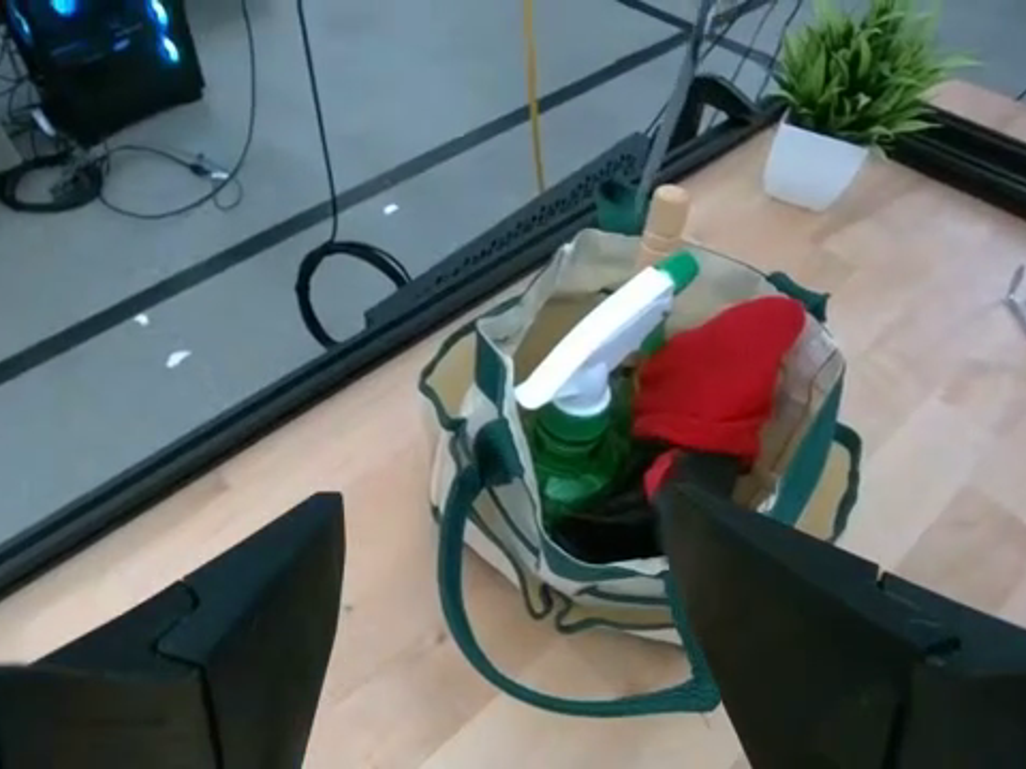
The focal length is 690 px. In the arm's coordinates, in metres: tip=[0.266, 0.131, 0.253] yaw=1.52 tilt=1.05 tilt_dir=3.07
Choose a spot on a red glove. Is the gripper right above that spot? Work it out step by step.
Red glove: at (719, 385)
Going straight down, the gripper lands: below the image
Offset right in the image ~ 0.113 m
Offset up in the image ~ 0.134 m
Image right, in the arm's axes = (cos(yaw), sin(yaw)) = (cos(1.52), sin(1.52)) = (0.051, 0.999)
Image up, in the arm's axes = (-sin(yaw), cos(yaw)) = (-0.999, 0.051)
Move = offset right * image right + offset up * image up = 0.113 * (0.051, 0.999) + 0.134 * (-0.999, 0.051) = (-0.128, 0.120) m
Goal = tip + move = (0.266, 0.131) + (-0.128, 0.120) = (0.138, 0.251) m
Distance to move = sqrt((-0.128)**2 + 0.120**2) = 0.175 m
Lined up (within 0.02 m)? 0.175 >= 0.02, so no
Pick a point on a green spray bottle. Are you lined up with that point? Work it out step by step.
Green spray bottle: at (588, 396)
Going straight down, the gripper lands: below the image
Offset right in the image ~ 0.059 m
Offset up in the image ~ 0.133 m
Image right, in the arm's axes = (cos(yaw), sin(yaw)) = (cos(1.52), sin(1.52)) = (0.051, 0.999)
Image up, in the arm's axes = (-sin(yaw), cos(yaw)) = (-0.999, 0.051)
Move = offset right * image right + offset up * image up = 0.059 * (0.051, 0.999) + 0.133 * (-0.999, 0.051) = (-0.130, 0.066) m
Goal = tip + move = (0.266, 0.131) + (-0.130, 0.066) = (0.136, 0.197) m
Distance to move = sqrt((-0.130)**2 + 0.066**2) = 0.146 m
Lined up (within 0.02 m)? 0.146 >= 0.02, so no
